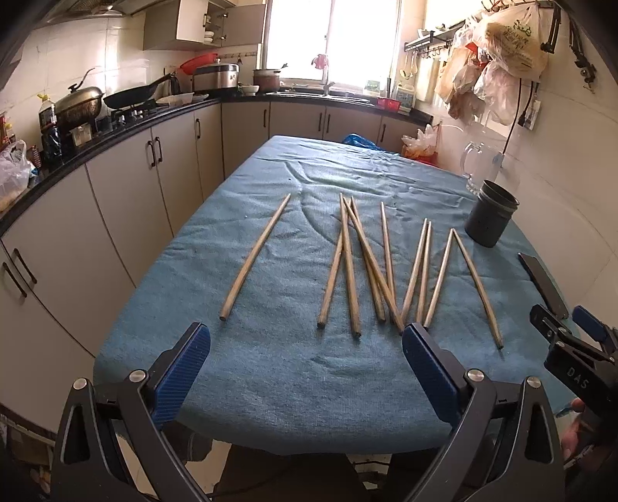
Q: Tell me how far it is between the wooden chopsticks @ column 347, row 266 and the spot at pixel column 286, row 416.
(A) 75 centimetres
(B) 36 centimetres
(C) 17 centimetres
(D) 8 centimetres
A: C
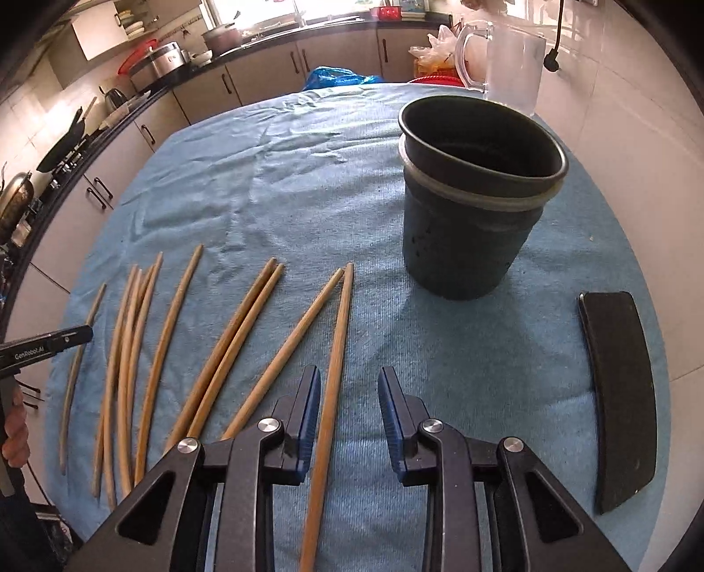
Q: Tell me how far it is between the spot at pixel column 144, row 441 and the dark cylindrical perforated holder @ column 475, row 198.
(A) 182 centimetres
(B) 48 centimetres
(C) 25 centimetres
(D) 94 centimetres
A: C
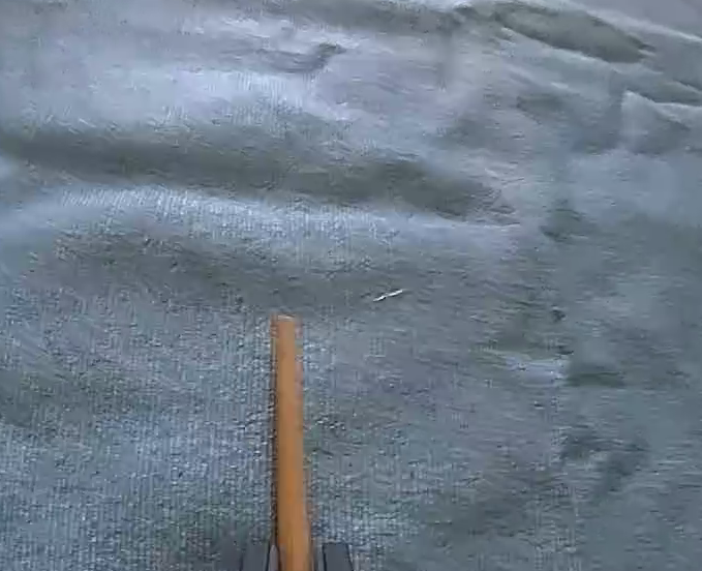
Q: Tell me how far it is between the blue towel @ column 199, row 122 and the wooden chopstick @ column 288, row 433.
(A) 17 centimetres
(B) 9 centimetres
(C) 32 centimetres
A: B
